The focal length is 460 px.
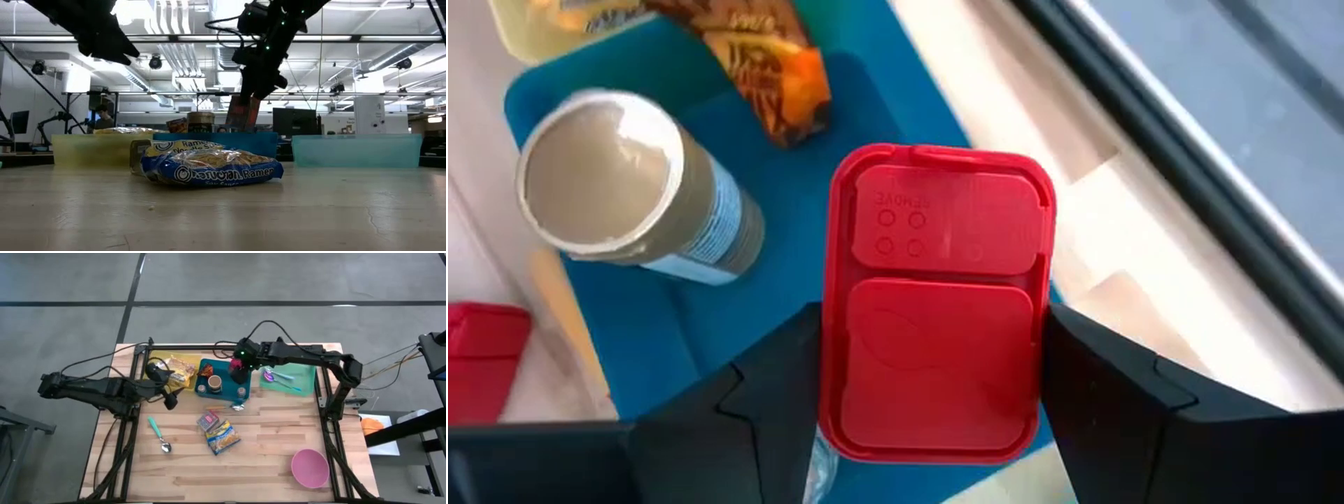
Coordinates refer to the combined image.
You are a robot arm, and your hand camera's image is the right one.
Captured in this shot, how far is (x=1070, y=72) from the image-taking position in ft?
0.96

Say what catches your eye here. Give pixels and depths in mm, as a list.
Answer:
- red flip lid [936, 302]: 93 mm

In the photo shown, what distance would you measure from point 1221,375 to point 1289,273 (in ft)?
0.22

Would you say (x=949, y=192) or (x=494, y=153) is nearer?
(x=949, y=192)

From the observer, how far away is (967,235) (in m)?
0.10

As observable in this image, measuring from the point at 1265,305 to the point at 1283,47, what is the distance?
0.599 ft

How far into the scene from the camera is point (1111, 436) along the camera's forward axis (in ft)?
0.23

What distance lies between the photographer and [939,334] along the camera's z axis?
94 millimetres

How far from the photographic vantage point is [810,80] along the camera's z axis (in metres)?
0.22

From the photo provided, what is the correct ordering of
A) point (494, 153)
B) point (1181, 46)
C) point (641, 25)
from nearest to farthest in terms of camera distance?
point (641, 25) < point (494, 153) < point (1181, 46)

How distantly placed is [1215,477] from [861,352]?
0.06 m

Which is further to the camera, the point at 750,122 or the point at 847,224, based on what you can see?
the point at 750,122

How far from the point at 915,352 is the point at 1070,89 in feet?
0.84

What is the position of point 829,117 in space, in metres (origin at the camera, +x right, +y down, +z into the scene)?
(-0.037, -0.078, 0.269)

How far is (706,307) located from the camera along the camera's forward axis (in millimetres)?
260

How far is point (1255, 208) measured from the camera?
258mm

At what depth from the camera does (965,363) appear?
0.310 ft

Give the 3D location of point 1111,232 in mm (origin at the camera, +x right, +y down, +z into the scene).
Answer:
(130, -10, 271)
